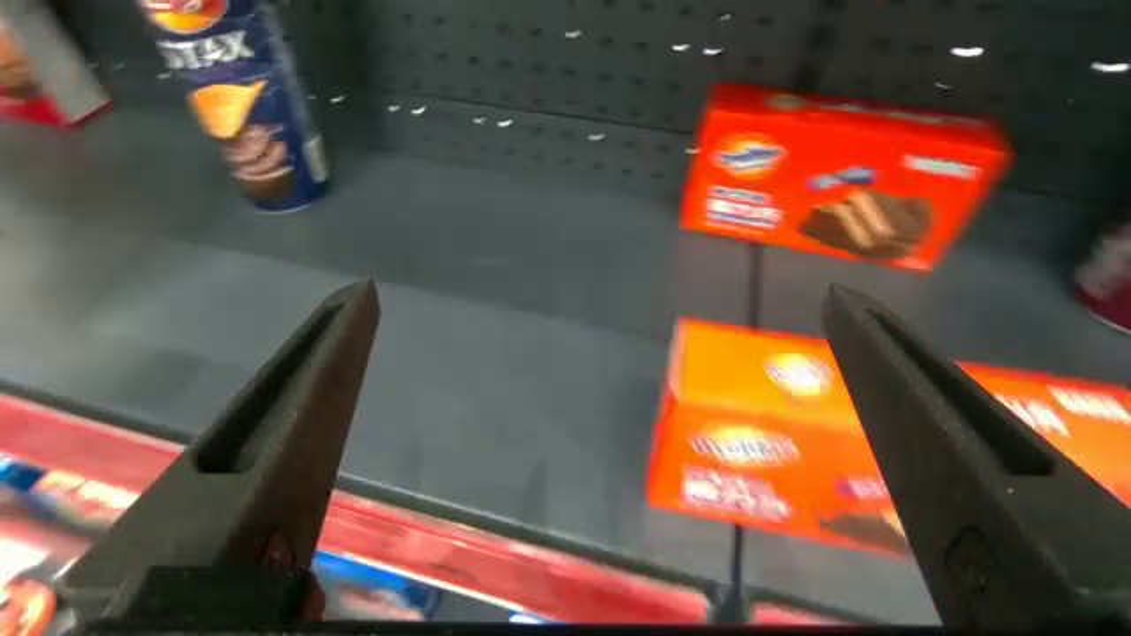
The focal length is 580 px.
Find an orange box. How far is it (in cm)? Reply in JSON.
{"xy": [854, 179], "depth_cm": 37.7}
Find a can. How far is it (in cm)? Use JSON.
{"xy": [221, 46], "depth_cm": 35.2}
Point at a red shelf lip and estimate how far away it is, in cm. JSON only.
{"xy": [539, 582], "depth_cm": 28.5}
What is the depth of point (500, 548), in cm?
28.4
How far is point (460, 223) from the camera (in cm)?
42.9
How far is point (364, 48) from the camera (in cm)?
44.4
